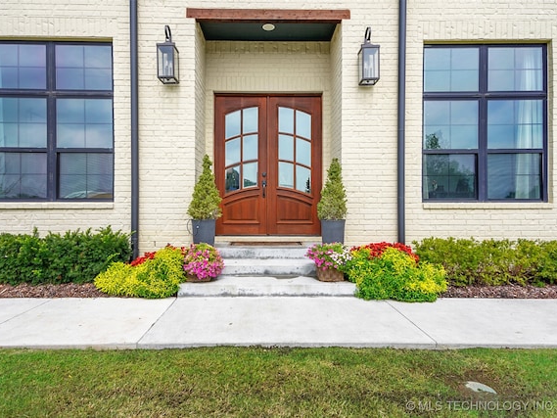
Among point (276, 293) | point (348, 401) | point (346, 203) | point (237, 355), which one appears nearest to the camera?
point (348, 401)

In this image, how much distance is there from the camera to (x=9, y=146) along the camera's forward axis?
5164 mm

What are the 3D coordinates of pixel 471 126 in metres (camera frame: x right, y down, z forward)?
(3.17, -1.35, 5.43)

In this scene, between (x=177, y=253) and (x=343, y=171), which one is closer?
(x=177, y=253)

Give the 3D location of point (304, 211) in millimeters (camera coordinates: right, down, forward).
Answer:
(486, 54, 6054)

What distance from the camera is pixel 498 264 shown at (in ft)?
14.8

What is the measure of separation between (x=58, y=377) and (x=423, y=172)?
17.5 feet

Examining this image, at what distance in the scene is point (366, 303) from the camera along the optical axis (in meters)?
3.93

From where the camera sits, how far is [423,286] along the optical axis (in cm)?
409

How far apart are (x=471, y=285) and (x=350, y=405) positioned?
3.33m

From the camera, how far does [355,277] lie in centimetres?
431

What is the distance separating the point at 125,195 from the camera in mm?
5151

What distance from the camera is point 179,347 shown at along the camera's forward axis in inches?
110

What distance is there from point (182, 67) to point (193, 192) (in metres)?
2.01

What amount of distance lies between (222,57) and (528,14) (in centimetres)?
502

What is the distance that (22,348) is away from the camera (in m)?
2.73

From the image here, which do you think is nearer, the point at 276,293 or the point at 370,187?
the point at 276,293

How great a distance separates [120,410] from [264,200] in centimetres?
436

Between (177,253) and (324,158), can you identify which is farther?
(324,158)

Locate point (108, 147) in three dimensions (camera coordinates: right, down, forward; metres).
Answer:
(-2.76, -1.00, 5.22)

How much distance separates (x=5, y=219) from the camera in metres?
5.02

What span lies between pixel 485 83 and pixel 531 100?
81 cm

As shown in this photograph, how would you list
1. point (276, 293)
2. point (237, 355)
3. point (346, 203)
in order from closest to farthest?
1. point (237, 355)
2. point (276, 293)
3. point (346, 203)
